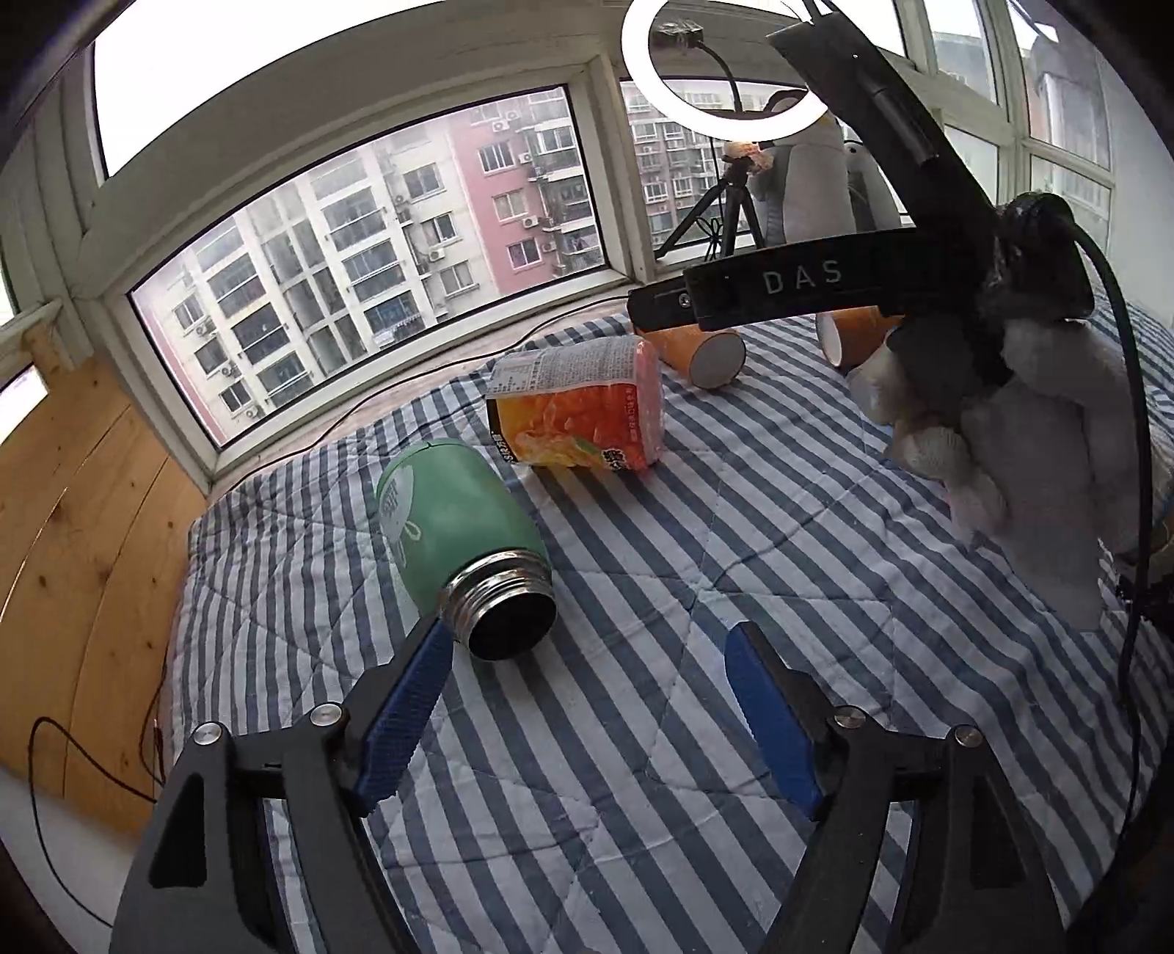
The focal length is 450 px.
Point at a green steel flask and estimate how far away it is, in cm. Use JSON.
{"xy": [470, 558], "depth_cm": 19.3}
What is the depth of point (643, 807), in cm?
15.6
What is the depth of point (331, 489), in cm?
36.2
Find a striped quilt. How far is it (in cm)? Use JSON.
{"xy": [588, 796], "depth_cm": 16.4}
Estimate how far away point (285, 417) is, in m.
0.517
